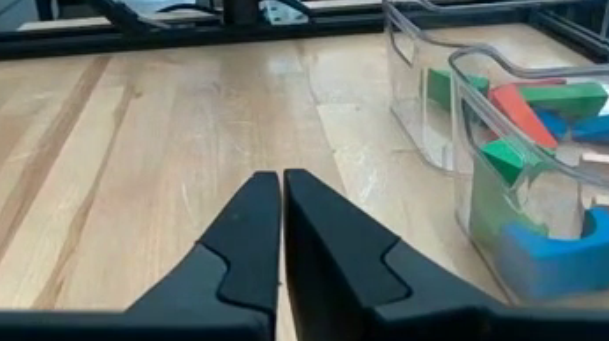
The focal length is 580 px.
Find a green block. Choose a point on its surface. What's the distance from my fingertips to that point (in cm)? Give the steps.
Where the fingertips would meet: at (279, 190), depth ≈ 10.9 cm
Green block: at (495, 213), depth ≈ 31.8 cm
Ahead = object depth − fingertip depth = 31.8 − 10.9 = 20.9 cm
Right of the fingertips ≈ 14.1 cm
Down from the fingertips ≈ 4.9 cm
Straight-line distance = √(ahead² + right² + down²) = √(20.9² + 14.1² + 4.9²) = 25.7 cm
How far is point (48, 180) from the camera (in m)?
0.458
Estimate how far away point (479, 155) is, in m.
0.320
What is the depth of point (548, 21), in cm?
67.9
